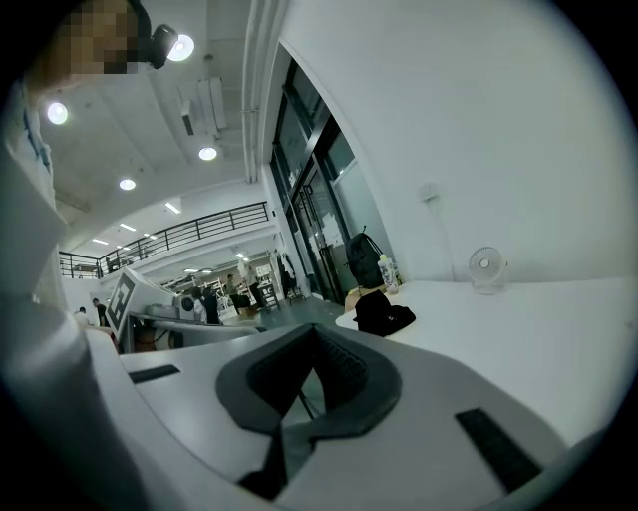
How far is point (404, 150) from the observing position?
70.5 centimetres

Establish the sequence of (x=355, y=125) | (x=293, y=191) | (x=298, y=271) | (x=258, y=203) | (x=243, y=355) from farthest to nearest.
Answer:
(x=258, y=203) > (x=298, y=271) > (x=293, y=191) > (x=355, y=125) > (x=243, y=355)

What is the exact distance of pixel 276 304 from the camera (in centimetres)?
412.6

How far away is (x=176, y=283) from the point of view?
387.2 cm

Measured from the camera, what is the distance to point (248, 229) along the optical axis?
4.790 meters

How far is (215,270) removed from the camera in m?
4.503

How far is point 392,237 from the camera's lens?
3.227ft

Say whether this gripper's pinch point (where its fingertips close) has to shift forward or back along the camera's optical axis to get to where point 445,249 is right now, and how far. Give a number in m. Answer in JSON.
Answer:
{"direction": "forward", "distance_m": 0.571}

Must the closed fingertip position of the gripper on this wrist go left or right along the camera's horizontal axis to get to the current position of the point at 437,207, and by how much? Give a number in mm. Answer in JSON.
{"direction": "right", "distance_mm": 656}

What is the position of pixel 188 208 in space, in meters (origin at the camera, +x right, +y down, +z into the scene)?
(-4.389, -1.458, 4.202)

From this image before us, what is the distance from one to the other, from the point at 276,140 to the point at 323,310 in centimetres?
475.1

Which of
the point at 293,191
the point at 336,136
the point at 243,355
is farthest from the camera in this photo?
the point at 293,191

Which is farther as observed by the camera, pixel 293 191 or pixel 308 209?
pixel 293 191

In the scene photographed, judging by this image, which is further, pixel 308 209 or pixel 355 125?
pixel 308 209

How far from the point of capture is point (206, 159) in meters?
3.745

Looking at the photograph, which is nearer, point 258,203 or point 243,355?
point 243,355

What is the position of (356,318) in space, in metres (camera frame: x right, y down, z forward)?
(0.199, 0.336, 0.684)

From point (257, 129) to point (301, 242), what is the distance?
3468mm

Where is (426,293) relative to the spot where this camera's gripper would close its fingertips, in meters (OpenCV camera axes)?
(0.575, 0.172, 0.549)

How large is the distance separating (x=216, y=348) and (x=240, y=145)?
18.993ft

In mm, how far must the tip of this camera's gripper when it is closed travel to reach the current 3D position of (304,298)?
4202

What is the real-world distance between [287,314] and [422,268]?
3.069 m

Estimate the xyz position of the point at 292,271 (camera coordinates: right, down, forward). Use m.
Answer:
(-0.650, 0.612, 4.165)

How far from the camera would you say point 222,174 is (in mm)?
4522

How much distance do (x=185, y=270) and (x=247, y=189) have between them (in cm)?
362.2

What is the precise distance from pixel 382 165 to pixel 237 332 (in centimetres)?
112.8

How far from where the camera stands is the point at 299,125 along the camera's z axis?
7.569ft
